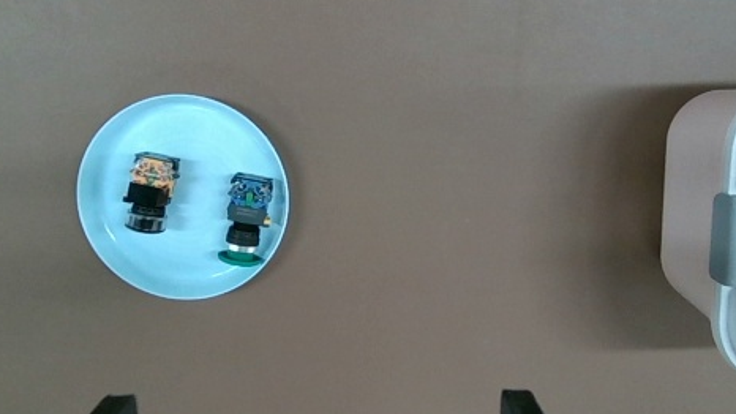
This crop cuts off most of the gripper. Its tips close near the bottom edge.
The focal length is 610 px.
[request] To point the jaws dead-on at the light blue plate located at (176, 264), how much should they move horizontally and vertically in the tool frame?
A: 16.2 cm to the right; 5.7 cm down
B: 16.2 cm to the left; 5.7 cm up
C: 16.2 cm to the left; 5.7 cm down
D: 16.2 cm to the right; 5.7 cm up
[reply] C
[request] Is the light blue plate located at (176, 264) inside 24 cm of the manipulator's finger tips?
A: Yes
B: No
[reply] B
